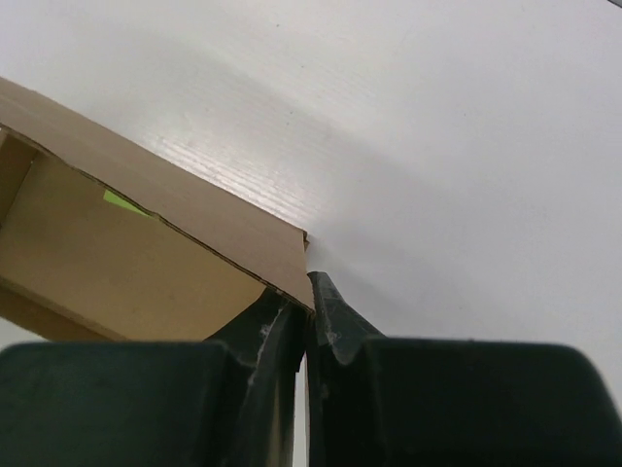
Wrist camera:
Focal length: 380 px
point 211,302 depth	27.6 cm.
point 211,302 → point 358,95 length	18.6 cm.
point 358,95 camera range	28.3 cm.
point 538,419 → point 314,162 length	26.1 cm.
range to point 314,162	28.2 cm.
